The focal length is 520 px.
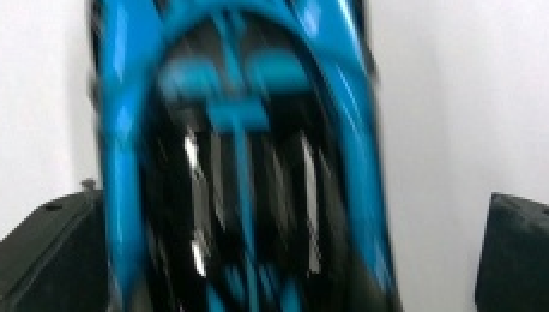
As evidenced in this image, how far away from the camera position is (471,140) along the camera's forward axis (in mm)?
145

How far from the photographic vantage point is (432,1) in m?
0.154

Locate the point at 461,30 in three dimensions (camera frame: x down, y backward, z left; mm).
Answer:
(-35, -153, -52)

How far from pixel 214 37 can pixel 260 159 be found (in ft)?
0.080

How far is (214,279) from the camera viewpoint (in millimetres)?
87

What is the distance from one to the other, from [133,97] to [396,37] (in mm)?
86

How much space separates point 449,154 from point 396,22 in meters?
0.040

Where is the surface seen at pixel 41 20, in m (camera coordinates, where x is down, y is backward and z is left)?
(-0.039, -0.147, 0.067)

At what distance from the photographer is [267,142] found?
9.2 cm

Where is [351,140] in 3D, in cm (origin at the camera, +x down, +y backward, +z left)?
(-0.3, -9.4, -1.3)

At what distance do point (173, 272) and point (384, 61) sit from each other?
0.090 meters

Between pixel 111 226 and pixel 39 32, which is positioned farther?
pixel 39 32

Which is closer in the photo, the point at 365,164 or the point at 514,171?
the point at 365,164

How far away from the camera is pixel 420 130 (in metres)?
0.145

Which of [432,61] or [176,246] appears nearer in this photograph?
[176,246]

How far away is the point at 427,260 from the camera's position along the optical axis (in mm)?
136

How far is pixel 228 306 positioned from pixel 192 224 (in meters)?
0.015

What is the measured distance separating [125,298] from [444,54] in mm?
110

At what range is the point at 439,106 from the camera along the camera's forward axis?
0.147 m

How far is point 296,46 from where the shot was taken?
0.111 meters

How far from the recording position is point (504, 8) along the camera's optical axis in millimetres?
155
